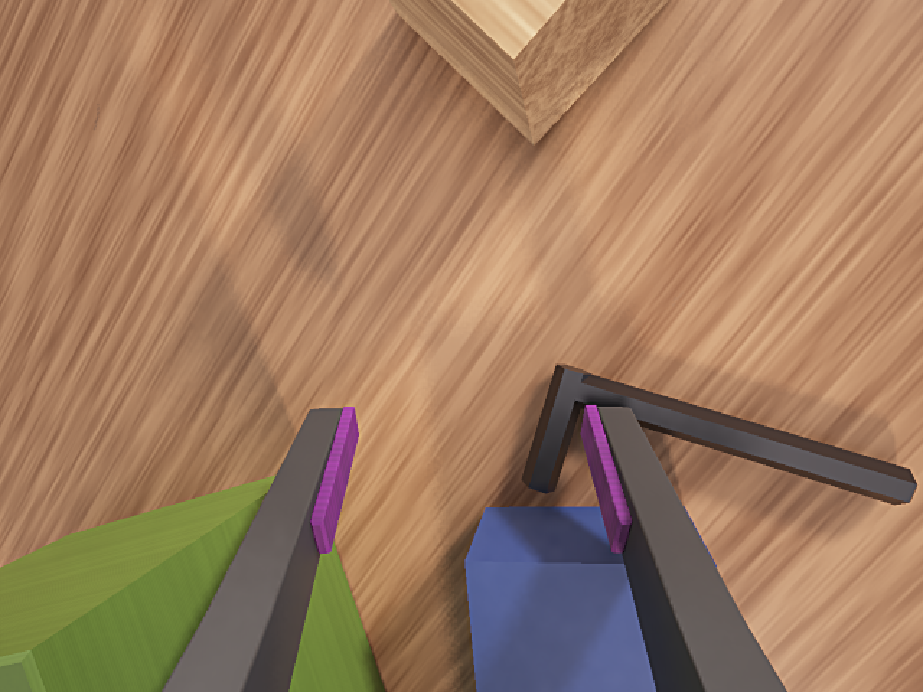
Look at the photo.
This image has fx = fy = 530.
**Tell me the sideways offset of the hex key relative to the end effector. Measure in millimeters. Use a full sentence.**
The lateral shift required before the jaws line up with the hex key is 45 millimeters to the right.

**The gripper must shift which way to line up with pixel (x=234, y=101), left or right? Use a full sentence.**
In the photo, pixel (x=234, y=101) is found to the left of the gripper.

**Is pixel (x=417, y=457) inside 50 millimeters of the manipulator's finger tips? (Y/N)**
Y

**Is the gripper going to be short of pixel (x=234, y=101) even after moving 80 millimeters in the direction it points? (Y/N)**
N

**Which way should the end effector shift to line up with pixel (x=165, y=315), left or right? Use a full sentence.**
To grasp pixel (x=165, y=315), the jaws have to slide left.

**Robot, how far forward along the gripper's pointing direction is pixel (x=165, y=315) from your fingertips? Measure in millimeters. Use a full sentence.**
In the pointing direction, the distance still to close between the jaws and pixel (x=165, y=315) is 35 millimeters.

